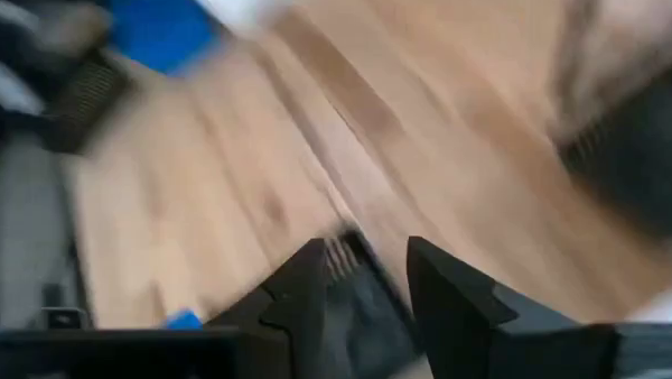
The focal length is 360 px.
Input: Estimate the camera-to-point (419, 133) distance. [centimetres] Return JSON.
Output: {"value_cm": 34.0}
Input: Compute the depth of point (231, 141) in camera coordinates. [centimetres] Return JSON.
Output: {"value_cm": 42.6}
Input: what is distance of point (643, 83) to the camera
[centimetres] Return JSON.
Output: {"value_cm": 28.2}
